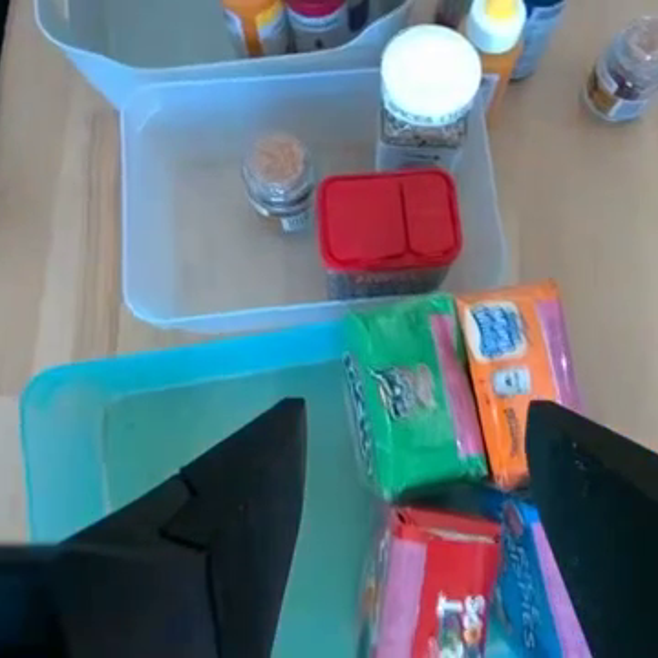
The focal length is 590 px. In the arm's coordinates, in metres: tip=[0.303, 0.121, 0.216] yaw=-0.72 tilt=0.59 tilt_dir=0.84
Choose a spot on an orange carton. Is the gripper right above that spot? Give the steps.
Orange carton: pixel (514, 373)
Going straight down, the gripper lands at: (394, 444)
Offset right in the picture ~ 0.043 m
Offset up in the picture ~ 0.025 m
Picture right, in the arm's axes = (cos(yaw), sin(yaw)) = (cos(-0.72), sin(-0.72)) = (0.752, -0.659)
Picture up, in the arm's axes = (-sin(yaw), cos(yaw)) = (0.659, 0.752)
Move = offset right * picture right + offset up * picture up = 0.043 * (0.752, -0.659) + 0.025 * (0.659, 0.752) = (0.049, -0.010) m
Target = tip + move = (0.303, 0.121) + (0.049, -0.010) = (0.352, 0.111) m
Length of the move = sqrt(0.049**2 + (-0.010)**2) = 0.050 m
Lined up (within 0.02 m)? 0.050 >= 0.02, so no
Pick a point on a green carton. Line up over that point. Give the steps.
Green carton: pixel (406, 392)
Going straight down, the gripper lands at: (394, 444)
Offset right in the picture ~ 0.005 m
Offset up in the picture ~ 0.019 m
Picture right, in the arm's axes = (cos(yaw), sin(yaw)) = (cos(-0.72), sin(-0.72)) = (0.752, -0.659)
Picture up, in the arm's axes = (-sin(yaw), cos(yaw)) = (0.659, 0.752)
Move = offset right * picture right + offset up * picture up = 0.005 * (0.752, -0.659) + 0.019 * (0.659, 0.752) = (0.016, 0.011) m
Target = tip + move = (0.303, 0.121) + (0.016, 0.011) = (0.319, 0.132) m
Length of the move = sqrt(0.016**2 + 0.011**2) = 0.019 m
Lined up to begin with (within 0.02 m)? 0.019 < 0.02, so yes
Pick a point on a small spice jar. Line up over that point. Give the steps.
Small spice jar: pixel (280, 176)
Going straight down, the gripper lands at: (394, 444)
Offset right in the picture ~ -0.053 m
Offset up in the picture ~ 0.136 m
Picture right, in the arm's axes = (cos(yaw), sin(yaw)) = (cos(-0.72), sin(-0.72)) = (0.752, -0.659)
Picture up, in the arm's axes = (-sin(yaw), cos(yaw)) = (0.659, 0.752)
Move = offset right * picture right + offset up * picture up = -0.053 * (0.752, -0.659) + 0.136 * (0.659, 0.752) = (0.050, 0.137) m
Target = tip + move = (0.303, 0.121) + (0.050, 0.137) = (0.353, 0.258) m
Length of the move = sqrt(0.050**2 + 0.137**2) = 0.146 m
Lined up to begin with (within 0.02 m)? 0.146 >= 0.02, so no
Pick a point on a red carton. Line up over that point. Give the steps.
Red carton: pixel (443, 576)
Going straight down, the gripper lands at: (394, 444)
Offset right in the picture ~ 0.016 m
Offset up in the picture ~ -0.044 m
Picture right, in the arm's axes = (cos(yaw), sin(yaw)) = (cos(-0.72), sin(-0.72)) = (0.752, -0.659)
Picture up, in the arm's axes = (-sin(yaw), cos(yaw)) = (0.659, 0.752)
Move = offset right * picture right + offset up * picture up = 0.016 * (0.752, -0.659) + (-0.044) * (0.659, 0.752) = (-0.017, -0.044) m
Target = tip + move = (0.303, 0.121) + (-0.017, -0.044) = (0.286, 0.077) m
Length of the move = sqrt((-0.017)**2 + (-0.044)**2) = 0.047 m
Lined up to begin with (within 0.02 m)? 0.047 >= 0.02, so no
